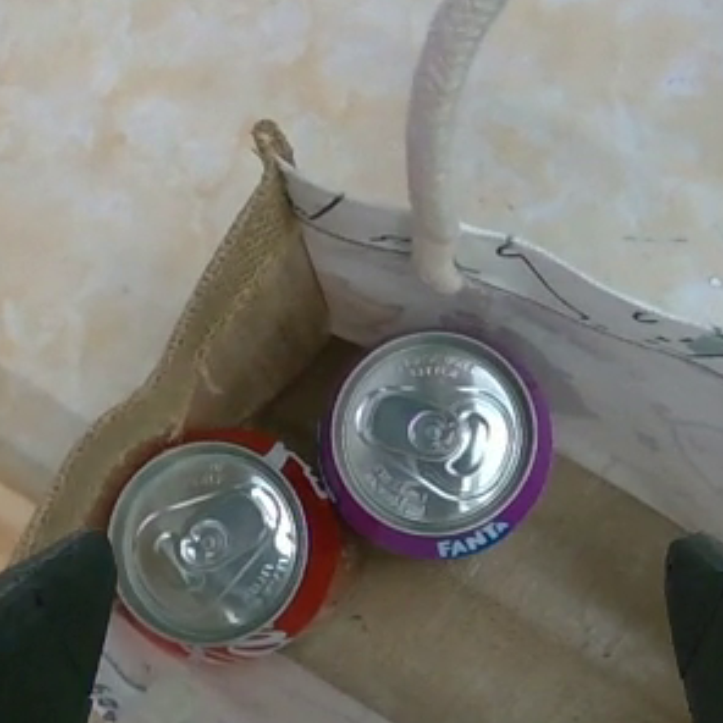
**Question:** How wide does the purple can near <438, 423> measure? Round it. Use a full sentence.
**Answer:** To fit around the purple can near <438, 423>, the fingers should spread 0.06 meters.

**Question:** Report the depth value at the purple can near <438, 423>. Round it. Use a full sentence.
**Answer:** In this image, the depth of the purple can near <438, 423> is roughly 0.25 meters.

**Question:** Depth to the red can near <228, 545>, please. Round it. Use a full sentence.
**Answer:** Looking through the camera, the red can near <228, 545> is about 0.25 meters away.

